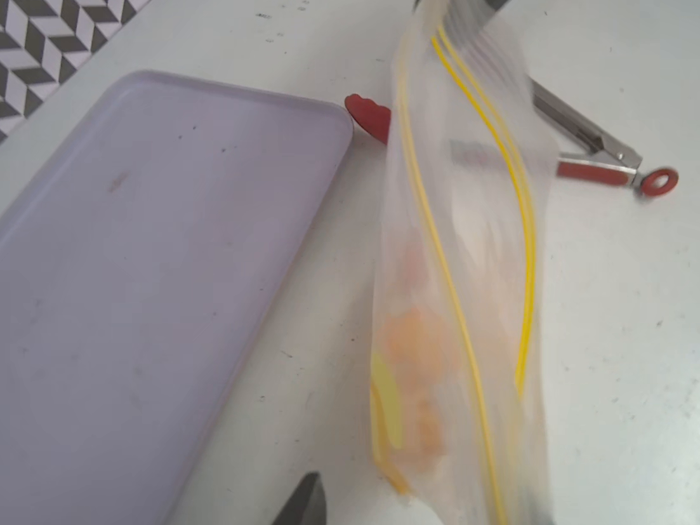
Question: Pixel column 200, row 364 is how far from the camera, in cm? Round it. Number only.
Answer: 30

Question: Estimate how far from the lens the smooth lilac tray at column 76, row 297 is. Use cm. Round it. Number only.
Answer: 34

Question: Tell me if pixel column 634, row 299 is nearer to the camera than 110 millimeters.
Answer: nope

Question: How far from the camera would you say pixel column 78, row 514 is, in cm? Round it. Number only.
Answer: 27

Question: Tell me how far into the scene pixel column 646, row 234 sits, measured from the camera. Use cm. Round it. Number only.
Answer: 26

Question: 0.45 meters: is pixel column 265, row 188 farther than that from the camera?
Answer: nope

